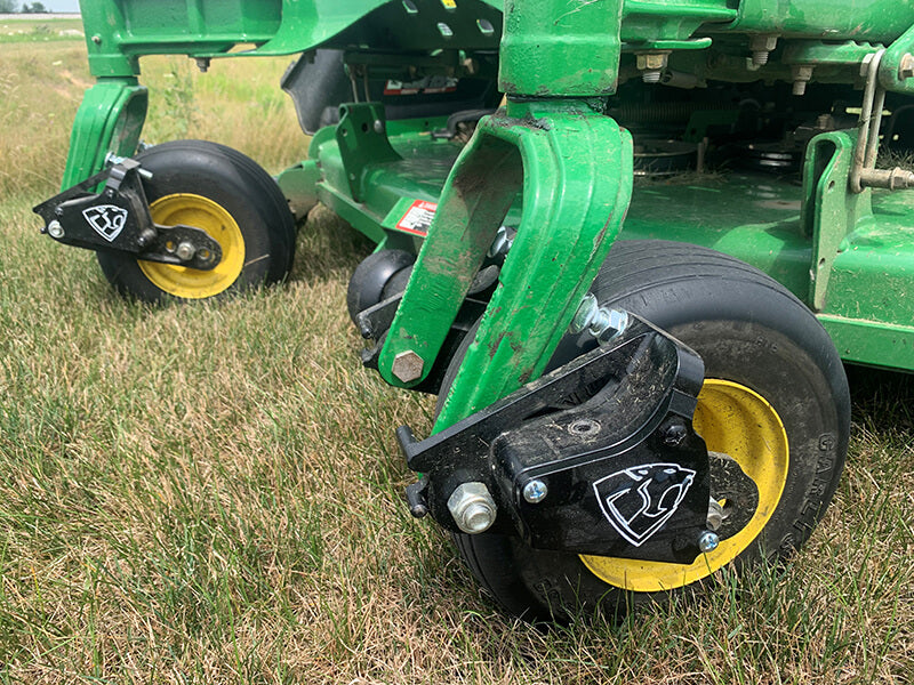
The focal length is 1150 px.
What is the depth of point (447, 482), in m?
0.833
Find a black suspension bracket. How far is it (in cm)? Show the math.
Pixel: (580, 457)
Endpoints: (407, 493), (699, 436)
Size in pixels = sqrt((699 - 407)^2 + (493 - 436)^2) = 298 px
Actual size ≈ 21.5 cm
Depth = focal length * actual size / size in pixels = 1150 * 21.5 / 298 = 83.0 cm
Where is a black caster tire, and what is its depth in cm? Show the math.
Pixel: (734, 416)
Endpoints: (566, 618), (792, 296)
Size in pixels = sqrt((792 - 566)^2 + (618 - 296)^2) = 393 px
Actual size ≈ 30.9 cm
Depth = focal length * actual size / size in pixels = 1150 * 30.9 / 393 = 90.4 cm
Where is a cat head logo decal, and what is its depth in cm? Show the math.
Pixel: (642, 498)
Endpoints: (606, 516), (694, 473)
Size in pixels = sqrt((694 - 606)^2 + (516 - 473)^2) = 98 px
Actual size ≈ 7.1 cm
Depth = focal length * actual size / size in pixels = 1150 * 7.1 / 98 = 83.3 cm
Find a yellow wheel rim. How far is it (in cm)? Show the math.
Pixel: (754, 454)
Endpoints: (649, 591), (768, 404)
Size in pixels = sqrt((768 - 649)^2 + (591 - 404)^2) = 222 px
Actual size ≈ 17.8 cm
Depth = focal length * actual size / size in pixels = 1150 * 17.8 / 222 = 92.2 cm
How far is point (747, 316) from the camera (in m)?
0.876
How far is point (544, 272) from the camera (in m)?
0.839
